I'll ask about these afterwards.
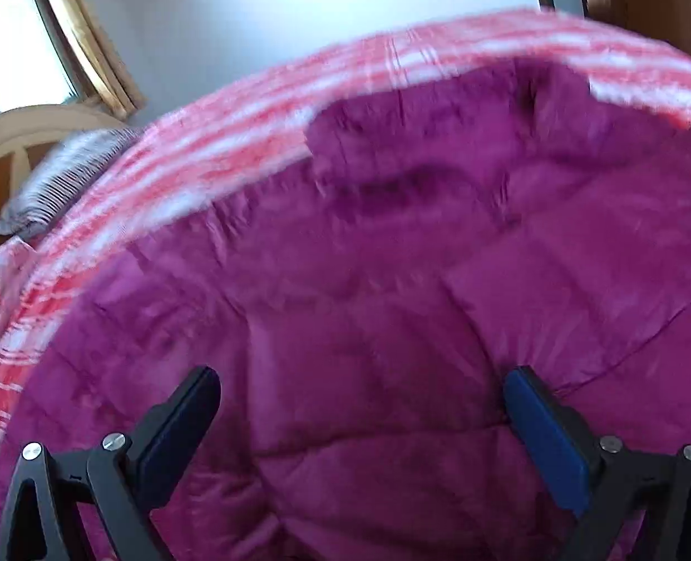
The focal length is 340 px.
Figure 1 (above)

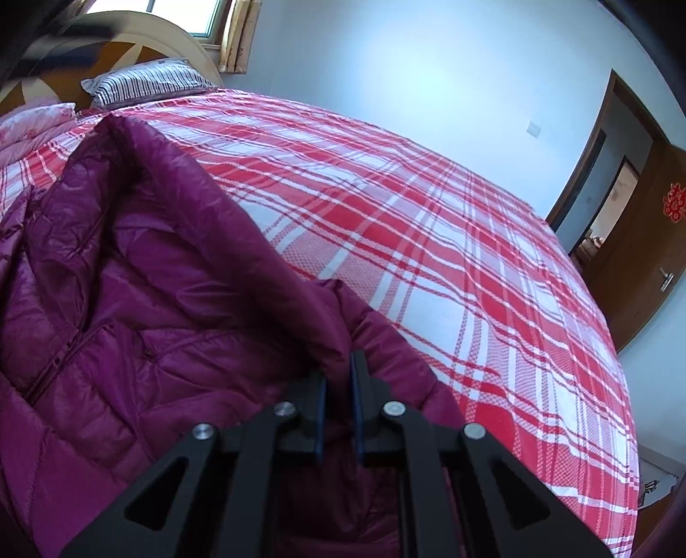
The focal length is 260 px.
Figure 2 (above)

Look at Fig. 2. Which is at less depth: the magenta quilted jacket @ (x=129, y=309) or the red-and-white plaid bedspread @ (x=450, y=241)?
The magenta quilted jacket.
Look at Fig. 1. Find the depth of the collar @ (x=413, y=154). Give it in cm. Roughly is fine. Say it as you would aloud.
Twenty-four centimetres.
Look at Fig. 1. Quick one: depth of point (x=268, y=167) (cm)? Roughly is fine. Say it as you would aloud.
Thirty-three centimetres.
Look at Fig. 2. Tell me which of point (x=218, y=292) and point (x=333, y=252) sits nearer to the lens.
Point (x=218, y=292).
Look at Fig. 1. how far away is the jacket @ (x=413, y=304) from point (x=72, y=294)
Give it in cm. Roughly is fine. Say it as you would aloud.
Forty-two centimetres.
